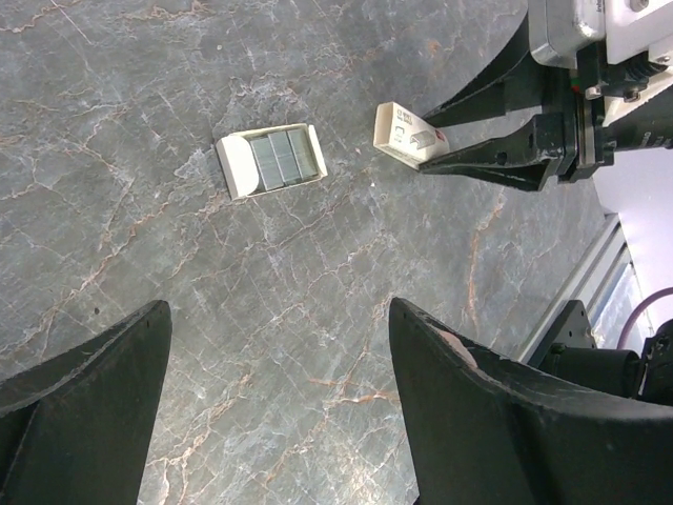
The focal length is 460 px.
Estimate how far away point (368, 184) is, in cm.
29.9
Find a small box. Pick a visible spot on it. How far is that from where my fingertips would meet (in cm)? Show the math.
Where the fingertips would meet: at (277, 310), depth: about 14.9 cm
Small box: at (408, 139), depth: about 30.7 cm
Forward = object depth - fingertip depth = 30.7 - 14.9 = 15.8 cm
Right of the fingertips: about 8.6 cm
Down from the fingertips: about -9.6 cm
Distance = sqrt(forward^2 + right^2 + down^2) = sqrt(15.8^2 + 8.6^2 + (-9.6)^2) = 20.4 cm
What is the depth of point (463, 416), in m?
0.09
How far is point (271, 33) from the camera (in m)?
0.26
